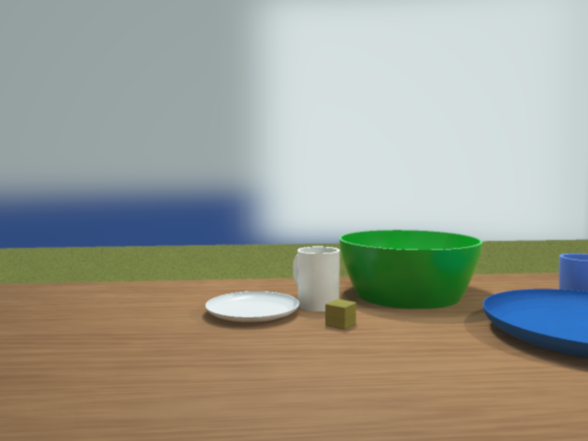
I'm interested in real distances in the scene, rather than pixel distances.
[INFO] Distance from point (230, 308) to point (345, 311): 19.7 cm
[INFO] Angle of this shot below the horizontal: 6 deg
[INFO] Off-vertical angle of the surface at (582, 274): 1 deg
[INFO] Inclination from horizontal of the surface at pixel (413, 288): 69 deg
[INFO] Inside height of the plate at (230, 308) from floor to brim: 1.2 cm
